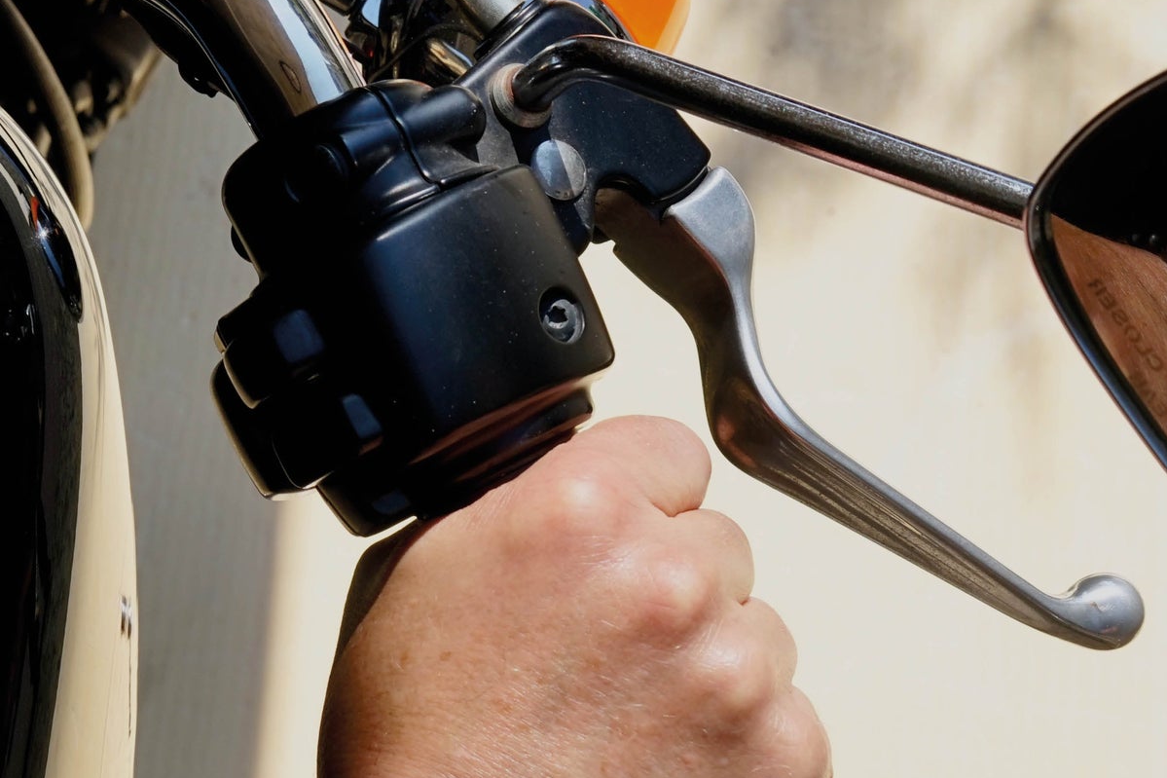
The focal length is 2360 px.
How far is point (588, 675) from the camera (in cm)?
49.9
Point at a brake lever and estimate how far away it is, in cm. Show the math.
Position in the image: (792, 447)
Opposite edges: (598, 200), (1118, 646)
Size in the image = sqrt((1118 - 598)**2 + (646 - 200)**2) = 685 px
Real size ~ 15.0 cm
Depth = focal length * real size / size in the image = 2360 * 15.0 / 685 = 51.7 cm
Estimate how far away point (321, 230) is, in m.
0.462
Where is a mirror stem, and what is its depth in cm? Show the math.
Position in the image: (770, 120)
Opposite edges: (531, 57), (1026, 200)
Size in the image = sqrt((1026 - 531)**2 + (200 - 57)**2) = 515 px
Real size ~ 10.7 cm
Depth = focal length * real size / size in the image = 2360 * 10.7 / 515 = 49.0 cm
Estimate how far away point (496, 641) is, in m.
0.501
